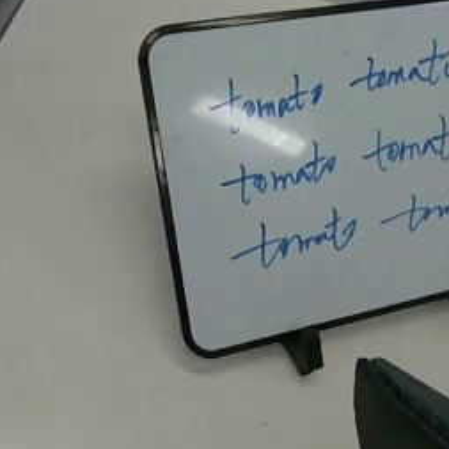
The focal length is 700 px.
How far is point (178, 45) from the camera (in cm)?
41.5
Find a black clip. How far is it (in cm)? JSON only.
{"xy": [300, 345], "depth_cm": 47.3}
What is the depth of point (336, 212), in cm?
46.8
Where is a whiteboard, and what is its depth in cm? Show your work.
Position in the image: (352, 153)
Edges: (337, 8), (375, 313)
Span in pixels = √((375 − 337)² + (313 − 8)²) = 307 px
True span ≈ 20.4 cm
Distance from the camera = focal length × true span / span in pixels = 700 × 20.4 / 307 = 46.5 cm
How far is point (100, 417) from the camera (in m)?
0.46
